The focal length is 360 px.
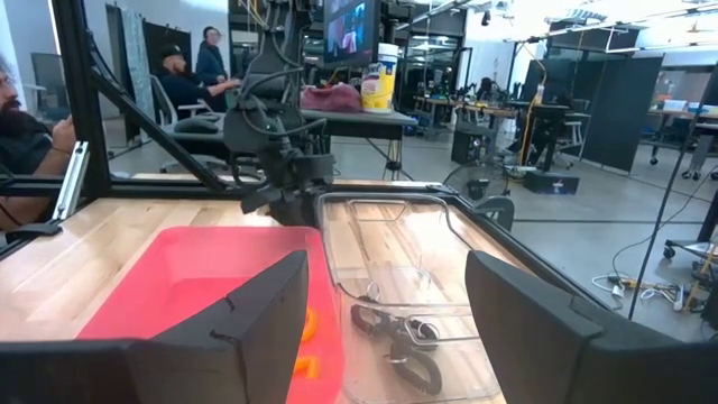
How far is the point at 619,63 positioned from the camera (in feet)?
14.81

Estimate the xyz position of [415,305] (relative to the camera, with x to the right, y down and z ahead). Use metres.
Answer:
(0.073, 0.122, 0.436)

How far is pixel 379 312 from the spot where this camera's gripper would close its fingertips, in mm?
324

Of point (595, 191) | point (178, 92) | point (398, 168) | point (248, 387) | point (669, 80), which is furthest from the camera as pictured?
point (669, 80)

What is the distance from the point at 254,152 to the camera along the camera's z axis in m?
0.48

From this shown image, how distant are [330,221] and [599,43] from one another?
5.46 metres

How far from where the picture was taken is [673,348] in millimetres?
46

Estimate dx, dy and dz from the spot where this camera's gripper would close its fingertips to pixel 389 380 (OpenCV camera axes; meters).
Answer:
(0.021, 0.141, 0.217)

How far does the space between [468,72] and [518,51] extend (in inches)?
26.95

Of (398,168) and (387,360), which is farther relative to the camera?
(398,168)

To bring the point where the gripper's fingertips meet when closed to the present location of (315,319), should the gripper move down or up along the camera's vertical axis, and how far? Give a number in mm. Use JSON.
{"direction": "down", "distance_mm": 108}

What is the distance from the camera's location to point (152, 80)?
3.14m

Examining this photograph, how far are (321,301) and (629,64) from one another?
5.59 meters

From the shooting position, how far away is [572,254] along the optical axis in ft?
8.30

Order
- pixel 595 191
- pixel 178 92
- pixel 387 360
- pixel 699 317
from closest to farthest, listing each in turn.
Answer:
1. pixel 387 360
2. pixel 699 317
3. pixel 178 92
4. pixel 595 191

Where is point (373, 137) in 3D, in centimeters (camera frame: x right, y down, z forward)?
(5.3, -19.8, 108.1)

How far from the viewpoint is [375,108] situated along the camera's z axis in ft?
3.80

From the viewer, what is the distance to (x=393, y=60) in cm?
112.9

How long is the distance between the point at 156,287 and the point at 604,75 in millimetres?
5775

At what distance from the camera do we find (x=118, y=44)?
11.293 ft

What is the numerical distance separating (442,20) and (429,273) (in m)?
5.38

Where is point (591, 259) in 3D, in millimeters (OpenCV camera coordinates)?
(1630, 384, 2474)

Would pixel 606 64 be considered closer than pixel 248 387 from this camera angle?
No

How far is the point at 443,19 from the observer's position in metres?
5.04

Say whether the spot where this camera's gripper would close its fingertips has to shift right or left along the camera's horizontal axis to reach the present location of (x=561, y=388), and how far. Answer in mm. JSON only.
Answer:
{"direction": "right", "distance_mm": 27}

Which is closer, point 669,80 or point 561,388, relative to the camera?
point 561,388

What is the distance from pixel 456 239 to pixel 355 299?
264 millimetres
